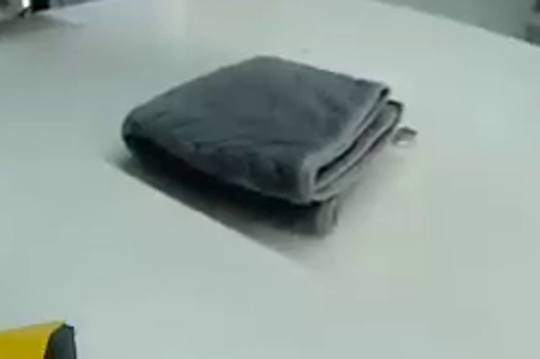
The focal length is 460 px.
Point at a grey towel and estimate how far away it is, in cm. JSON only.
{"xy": [284, 129], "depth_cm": 34.3}
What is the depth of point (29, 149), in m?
0.334
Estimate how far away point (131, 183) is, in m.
0.319
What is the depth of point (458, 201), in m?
0.362
